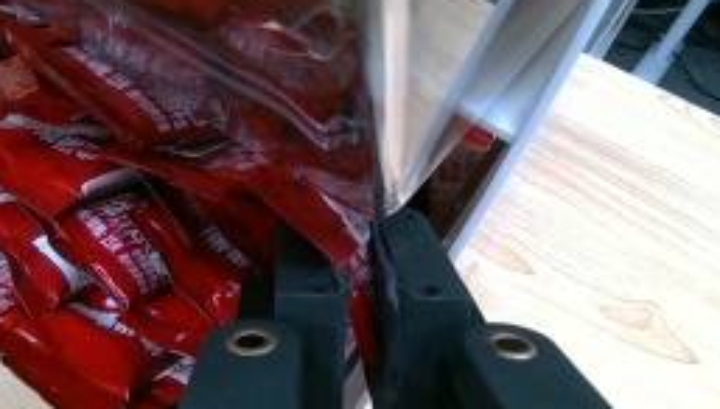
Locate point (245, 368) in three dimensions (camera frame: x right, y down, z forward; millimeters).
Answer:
(-13, 18, 66)

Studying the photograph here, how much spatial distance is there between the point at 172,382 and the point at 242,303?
0.025m

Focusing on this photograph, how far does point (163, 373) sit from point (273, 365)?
0.042 m

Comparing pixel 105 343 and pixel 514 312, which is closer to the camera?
pixel 105 343

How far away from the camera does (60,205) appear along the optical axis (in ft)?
0.332

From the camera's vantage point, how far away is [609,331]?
0.244 m

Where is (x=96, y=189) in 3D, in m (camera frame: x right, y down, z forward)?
(-0.048, -0.003, 0.107)

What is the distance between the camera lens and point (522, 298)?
9.66 inches

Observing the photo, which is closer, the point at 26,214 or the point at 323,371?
the point at 323,371

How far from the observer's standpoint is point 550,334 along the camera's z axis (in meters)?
0.237

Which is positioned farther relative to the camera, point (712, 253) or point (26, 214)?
point (712, 253)

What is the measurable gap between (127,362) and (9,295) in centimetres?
2.5

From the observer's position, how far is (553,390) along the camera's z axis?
6.6cm

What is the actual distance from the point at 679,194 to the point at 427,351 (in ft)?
0.889

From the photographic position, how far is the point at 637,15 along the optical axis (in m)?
1.717

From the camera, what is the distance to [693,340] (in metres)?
0.250

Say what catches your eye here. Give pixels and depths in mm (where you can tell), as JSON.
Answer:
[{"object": "red packet", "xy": [124, 242], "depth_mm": 106}, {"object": "clear-walled tray", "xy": [486, 21]}]

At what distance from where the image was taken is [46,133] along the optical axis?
0.105m
